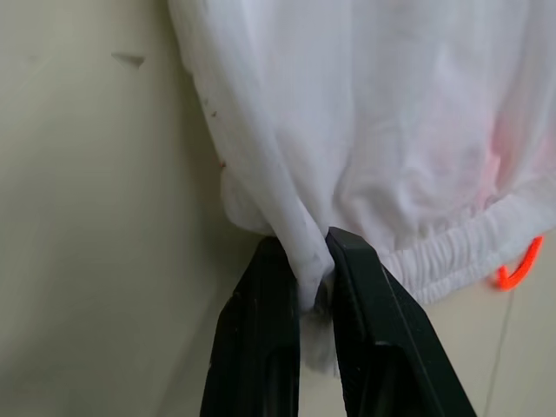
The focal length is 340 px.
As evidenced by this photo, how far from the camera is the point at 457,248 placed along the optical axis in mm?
114

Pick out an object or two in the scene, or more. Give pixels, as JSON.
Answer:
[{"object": "orange drawstring", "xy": [519, 268]}]

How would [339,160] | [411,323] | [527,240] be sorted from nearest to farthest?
[411,323] → [339,160] → [527,240]

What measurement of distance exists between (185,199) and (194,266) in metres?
0.017

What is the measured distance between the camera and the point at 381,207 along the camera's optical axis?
0.101 m

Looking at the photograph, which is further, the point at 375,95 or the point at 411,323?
the point at 375,95

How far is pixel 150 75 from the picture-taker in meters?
0.076

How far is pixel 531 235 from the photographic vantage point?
0.128m

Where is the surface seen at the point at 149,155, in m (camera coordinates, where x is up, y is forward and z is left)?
(0.012, 0.078, 0.029)

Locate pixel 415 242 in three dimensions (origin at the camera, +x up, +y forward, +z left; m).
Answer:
(-0.011, 0.109, -0.044)

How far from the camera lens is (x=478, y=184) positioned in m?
0.117

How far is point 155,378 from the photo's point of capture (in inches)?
3.31

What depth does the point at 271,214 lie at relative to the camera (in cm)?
7.4

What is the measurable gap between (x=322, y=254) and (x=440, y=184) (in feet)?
0.189

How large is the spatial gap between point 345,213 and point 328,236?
0.019m

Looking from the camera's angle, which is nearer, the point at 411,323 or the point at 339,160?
the point at 411,323

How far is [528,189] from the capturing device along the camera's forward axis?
12.9 centimetres

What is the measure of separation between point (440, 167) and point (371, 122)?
32mm
